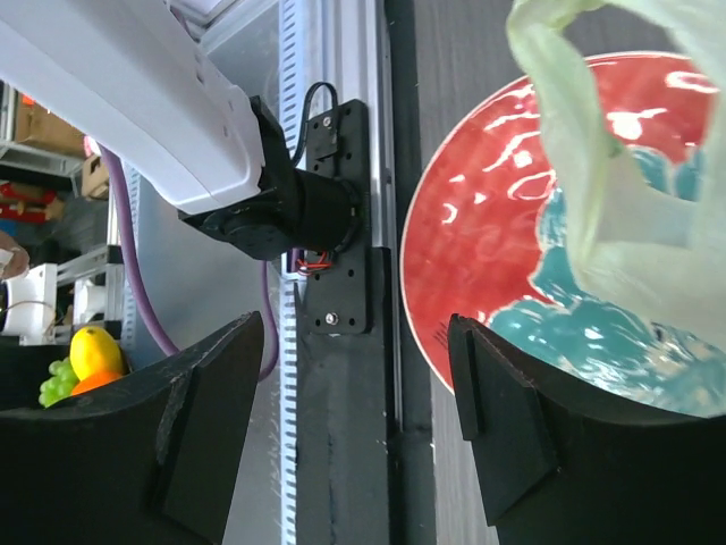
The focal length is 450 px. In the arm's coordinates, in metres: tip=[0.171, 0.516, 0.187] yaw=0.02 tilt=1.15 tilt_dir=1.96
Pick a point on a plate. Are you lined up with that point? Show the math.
Plate: at (484, 232)
Going straight down, the gripper lands at: (522, 330)
Offset right in the image ~ -0.021 m
Offset up in the image ~ 0.063 m
Image right, in the arm's axes = (cos(yaw), sin(yaw)) = (cos(0.02), sin(0.02)) = (1.000, 0.020)
Image up, in the arm's axes = (-sin(yaw), cos(yaw)) = (-0.020, 1.000)
Move = offset right * image right + offset up * image up = -0.021 * (1.000, 0.020) + 0.063 * (-0.020, 1.000) = (-0.022, 0.063) m
New position = tip + move = (0.171, 0.516) + (-0.022, 0.063) = (0.149, 0.579) m
Length of the move = sqrt((-0.022)**2 + 0.063**2) = 0.067 m
Lined up (within 0.02 m)? 0.067 >= 0.02, so no
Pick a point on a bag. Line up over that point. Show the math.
Bag: at (647, 249)
Going straight down, the gripper lands at: (522, 330)
Offset right in the image ~ 0.078 m
Offset up in the image ~ 0.027 m
Image right, in the arm's axes = (cos(yaw), sin(yaw)) = (cos(0.02), sin(0.02)) = (1.000, 0.020)
Image up, in the arm's axes = (-sin(yaw), cos(yaw)) = (-0.020, 1.000)
Move = offset right * image right + offset up * image up = 0.078 * (1.000, 0.020) + 0.027 * (-0.020, 1.000) = (0.077, 0.029) m
New position = tip + move = (0.171, 0.516) + (0.077, 0.029) = (0.248, 0.545) m
Length of the move = sqrt(0.077**2 + 0.029**2) = 0.082 m
Lined up before the move (within 0.02 m)? 0.082 >= 0.02, so no
